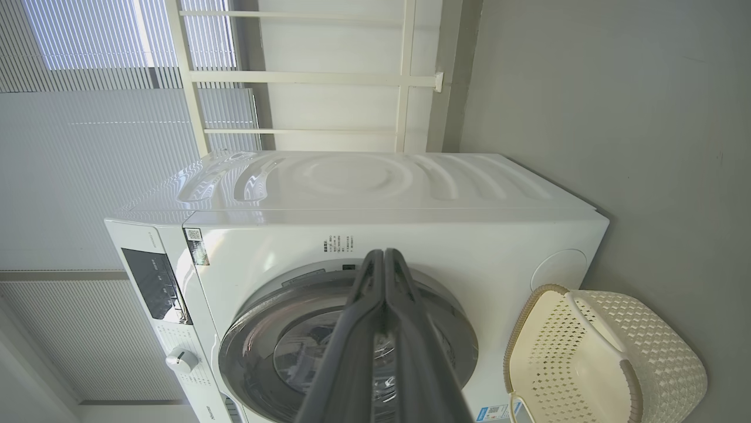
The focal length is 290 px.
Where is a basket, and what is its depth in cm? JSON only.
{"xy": [603, 368], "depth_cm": 49.5}
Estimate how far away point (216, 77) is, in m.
0.918
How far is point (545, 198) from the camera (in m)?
0.495
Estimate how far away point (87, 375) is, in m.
1.492
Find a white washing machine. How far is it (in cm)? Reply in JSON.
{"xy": [246, 239], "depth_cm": 40.9}
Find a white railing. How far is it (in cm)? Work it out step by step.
Location: (402, 80)
Opposite edges: (181, 78), (410, 72)
Apparent size = √((410 − 181)² + (78 − 72)²) = 229 px
Actual size ≈ 74.8 cm
Distance from the camera = focal length × actual size / apparent size = 290 × 74.8 / 229 = 94.7 cm
